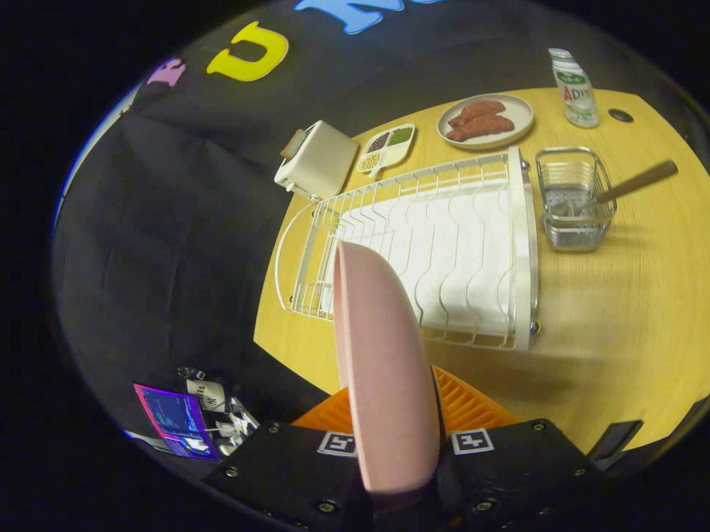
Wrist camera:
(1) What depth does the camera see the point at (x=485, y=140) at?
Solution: Somewhere near 33.5 centimetres.
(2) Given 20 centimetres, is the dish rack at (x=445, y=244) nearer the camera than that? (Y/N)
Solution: N
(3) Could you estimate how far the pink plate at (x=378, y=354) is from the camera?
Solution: Its depth is about 7.5 centimetres.
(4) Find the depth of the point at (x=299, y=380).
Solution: The depth is 111.8 centimetres.
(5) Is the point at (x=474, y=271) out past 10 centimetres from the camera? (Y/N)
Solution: Y
